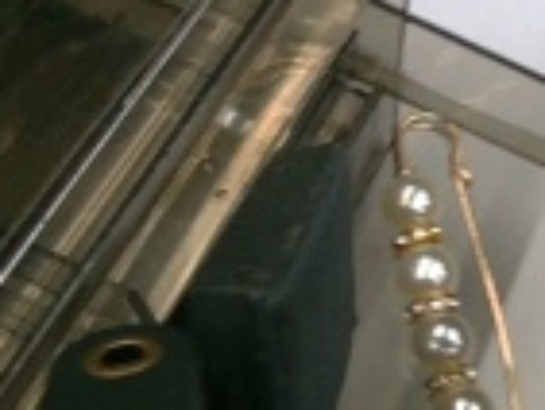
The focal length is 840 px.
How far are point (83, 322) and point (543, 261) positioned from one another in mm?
135

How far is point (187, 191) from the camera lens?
10.2 cm

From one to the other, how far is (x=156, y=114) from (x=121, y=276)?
0.062 feet

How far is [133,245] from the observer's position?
0.335 ft

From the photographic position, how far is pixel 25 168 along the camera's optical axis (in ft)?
0.70

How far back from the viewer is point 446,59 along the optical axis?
0.512ft

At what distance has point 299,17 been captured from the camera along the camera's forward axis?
119mm

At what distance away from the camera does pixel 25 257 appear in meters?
0.09

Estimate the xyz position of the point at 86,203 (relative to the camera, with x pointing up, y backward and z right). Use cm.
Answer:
(0.0, -9.8, -1.9)

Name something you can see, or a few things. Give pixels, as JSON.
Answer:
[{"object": "pearl pin", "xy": [450, 322]}]

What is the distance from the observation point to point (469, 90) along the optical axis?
0.16m

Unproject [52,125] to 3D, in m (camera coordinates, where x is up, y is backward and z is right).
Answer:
(0.019, -0.217, -0.051)

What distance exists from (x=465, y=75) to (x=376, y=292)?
6.5 cm

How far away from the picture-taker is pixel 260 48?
0.11 meters
